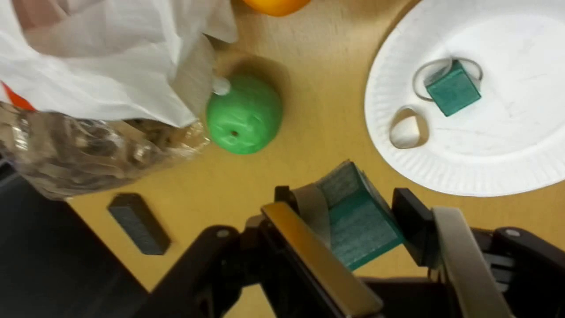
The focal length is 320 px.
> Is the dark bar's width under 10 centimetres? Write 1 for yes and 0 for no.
1
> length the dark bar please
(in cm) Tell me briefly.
Looks like 13.8 centimetres.
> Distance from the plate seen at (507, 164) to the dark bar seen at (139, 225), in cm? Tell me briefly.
Around 53.9 centimetres.
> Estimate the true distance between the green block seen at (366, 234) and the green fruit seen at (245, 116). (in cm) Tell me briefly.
roughly 20.4 centimetres
